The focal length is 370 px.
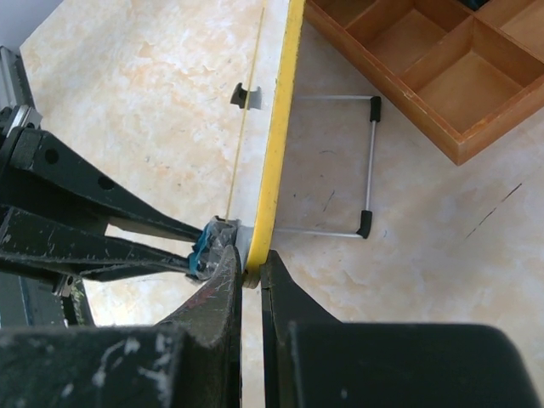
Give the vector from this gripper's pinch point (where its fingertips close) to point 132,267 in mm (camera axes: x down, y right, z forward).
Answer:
(17, -79, 71)

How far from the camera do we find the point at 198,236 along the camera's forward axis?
22.6 centimetres

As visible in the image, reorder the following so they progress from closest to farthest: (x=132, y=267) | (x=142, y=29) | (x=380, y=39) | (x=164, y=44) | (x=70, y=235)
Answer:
1. (x=70, y=235)
2. (x=132, y=267)
3. (x=380, y=39)
4. (x=164, y=44)
5. (x=142, y=29)

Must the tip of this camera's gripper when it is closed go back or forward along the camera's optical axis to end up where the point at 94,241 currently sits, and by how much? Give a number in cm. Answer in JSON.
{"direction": "forward", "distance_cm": 4.3}

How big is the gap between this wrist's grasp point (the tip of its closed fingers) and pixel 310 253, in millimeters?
229

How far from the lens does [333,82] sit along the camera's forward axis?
1.381 ft

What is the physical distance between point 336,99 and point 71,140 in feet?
1.462

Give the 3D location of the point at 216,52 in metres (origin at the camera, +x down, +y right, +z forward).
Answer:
(-0.213, -0.078, 0.515)

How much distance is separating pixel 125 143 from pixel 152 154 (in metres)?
0.063

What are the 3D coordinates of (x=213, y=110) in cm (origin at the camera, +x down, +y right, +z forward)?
(-12.3, -7.7, 48.5)

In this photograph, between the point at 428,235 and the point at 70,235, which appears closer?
the point at 70,235

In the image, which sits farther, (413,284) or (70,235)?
(413,284)

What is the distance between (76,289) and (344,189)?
0.387 m

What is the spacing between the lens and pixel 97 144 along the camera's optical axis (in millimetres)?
570

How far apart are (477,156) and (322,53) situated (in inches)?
8.41

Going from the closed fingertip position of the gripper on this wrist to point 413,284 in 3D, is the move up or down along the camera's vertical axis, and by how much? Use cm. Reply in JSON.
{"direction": "down", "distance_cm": 4.9}

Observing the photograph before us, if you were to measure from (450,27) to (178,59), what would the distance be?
0.368 meters

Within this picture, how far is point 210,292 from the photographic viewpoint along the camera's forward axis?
0.095 m

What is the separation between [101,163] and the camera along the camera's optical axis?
1.812 ft

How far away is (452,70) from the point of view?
0.361 meters

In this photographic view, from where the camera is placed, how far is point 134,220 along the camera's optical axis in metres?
0.209

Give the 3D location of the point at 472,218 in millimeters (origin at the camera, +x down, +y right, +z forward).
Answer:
(13, 174, 319)

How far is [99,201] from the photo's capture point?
195 mm

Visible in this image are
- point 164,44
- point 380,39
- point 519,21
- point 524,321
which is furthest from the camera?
point 164,44

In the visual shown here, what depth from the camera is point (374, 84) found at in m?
0.397

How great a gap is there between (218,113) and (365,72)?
7.55 inches
